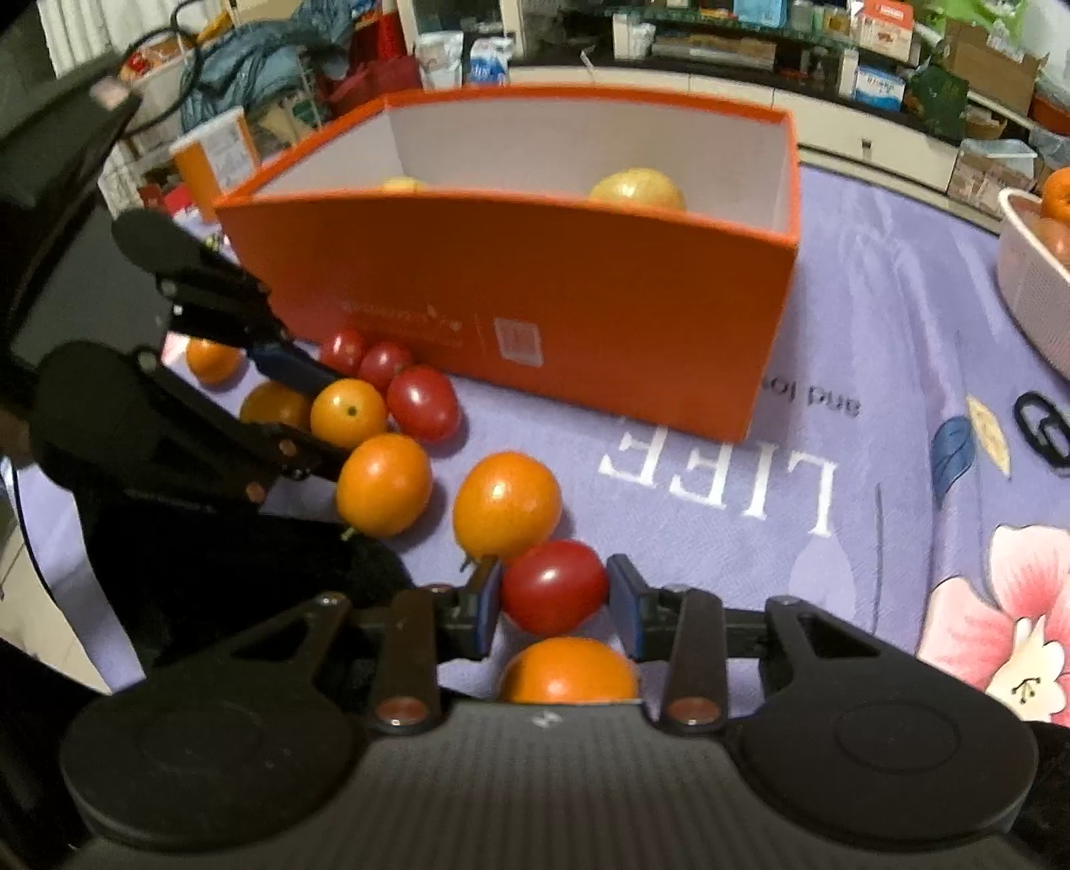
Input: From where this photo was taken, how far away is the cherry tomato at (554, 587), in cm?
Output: About 13.1 cm
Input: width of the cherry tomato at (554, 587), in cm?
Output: About 3.1 cm
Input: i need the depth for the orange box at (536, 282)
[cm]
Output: About 17.6 cm
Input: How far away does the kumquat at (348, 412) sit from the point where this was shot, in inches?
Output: About 7.8 in
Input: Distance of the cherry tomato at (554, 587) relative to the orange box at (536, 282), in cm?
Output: About 10.8 cm
